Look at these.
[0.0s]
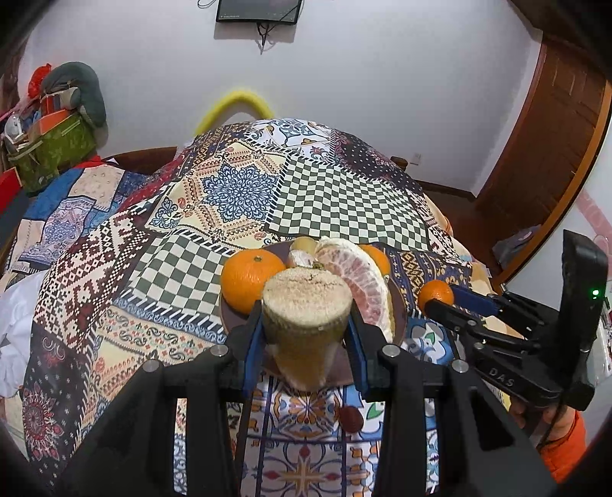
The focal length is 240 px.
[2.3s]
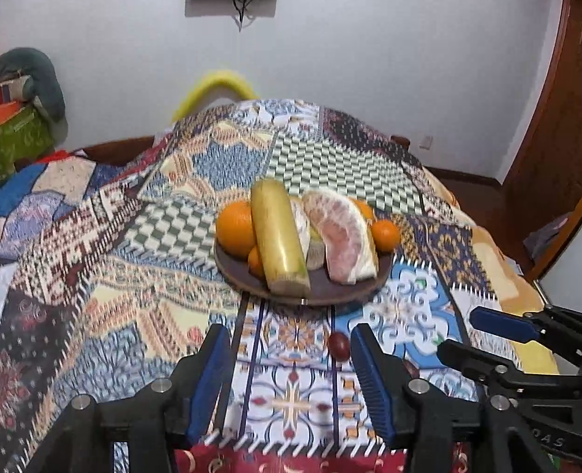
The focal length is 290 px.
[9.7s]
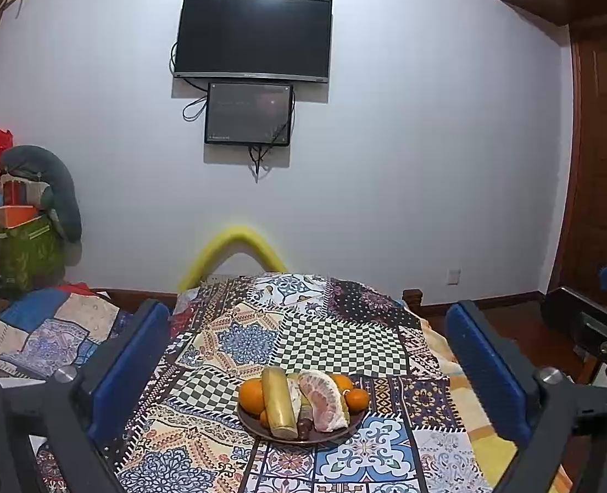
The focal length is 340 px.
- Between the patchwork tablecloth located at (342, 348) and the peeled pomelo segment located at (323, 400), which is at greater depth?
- Farther: the patchwork tablecloth
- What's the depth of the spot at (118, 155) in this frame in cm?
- The spot at (118, 155) sits about 144.8 cm away.
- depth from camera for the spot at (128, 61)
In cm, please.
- Maybe 131.6 cm.
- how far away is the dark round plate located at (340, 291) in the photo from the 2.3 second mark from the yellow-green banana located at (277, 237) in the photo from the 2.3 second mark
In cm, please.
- Best guess: 7.5 cm.
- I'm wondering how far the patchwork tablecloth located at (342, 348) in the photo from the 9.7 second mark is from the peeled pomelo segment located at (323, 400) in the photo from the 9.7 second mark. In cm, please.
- Roughly 22.4 cm.
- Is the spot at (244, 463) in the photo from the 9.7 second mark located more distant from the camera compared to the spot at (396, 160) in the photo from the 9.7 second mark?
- no
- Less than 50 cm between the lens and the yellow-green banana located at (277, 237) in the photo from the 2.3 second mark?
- yes
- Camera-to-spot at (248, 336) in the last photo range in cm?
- It's about 69.4 cm away.
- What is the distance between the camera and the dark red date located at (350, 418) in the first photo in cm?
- Close to 15.0 cm.
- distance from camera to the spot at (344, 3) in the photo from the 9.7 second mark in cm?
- Maybe 135.7 cm.
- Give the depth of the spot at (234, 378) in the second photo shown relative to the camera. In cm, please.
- Maybe 19.8 cm.
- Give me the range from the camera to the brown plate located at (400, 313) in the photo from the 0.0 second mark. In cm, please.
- 22.7 cm or so.
